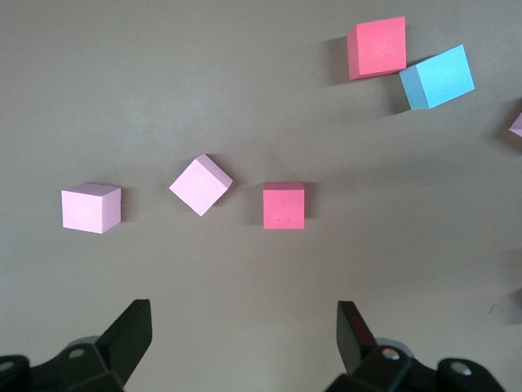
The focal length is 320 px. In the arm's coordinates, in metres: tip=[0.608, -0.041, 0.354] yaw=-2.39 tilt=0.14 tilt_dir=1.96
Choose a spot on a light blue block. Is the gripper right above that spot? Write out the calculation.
Light blue block: at (437, 77)
Spot straight below the gripper: (266, 197)
Gap right in the image: about 0.224 m
Gap up in the image: about 0.159 m
Image right, in the arm's axes = (cos(yaw), sin(yaw)) = (cos(-2.39), sin(-2.39)) = (-0.731, -0.683)
Image up, in the arm's axes = (-sin(yaw), cos(yaw)) = (0.683, -0.731)
Move = gap right * image right + gap up * image up = 0.224 * (-0.731, -0.683) + 0.159 * (0.683, -0.731) = (-0.055, -0.269) m
New position = tip + move = (0.608, -0.041) + (-0.055, -0.269) = (0.553, -0.310) m
Length of the move = sqrt((-0.055)^2 + (-0.269)^2) = 0.275 m
Lined up (within 0.02 m)? 0.275 >= 0.02, so no
